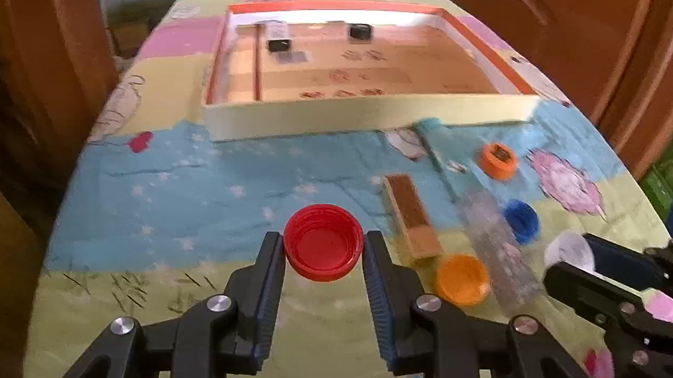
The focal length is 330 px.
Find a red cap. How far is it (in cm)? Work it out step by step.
Location: (323, 239)
Edges: (323, 204), (323, 281)
Apparent span = 281 - 204 = 77 px
Actual span ≈ 3.0 cm
Distance from the camera = focal length × actual span / apparent span = 330 × 3.0 / 77 = 12.9 cm
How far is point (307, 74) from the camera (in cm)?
30.5
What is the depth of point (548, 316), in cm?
14.6
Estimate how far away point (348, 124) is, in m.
0.25
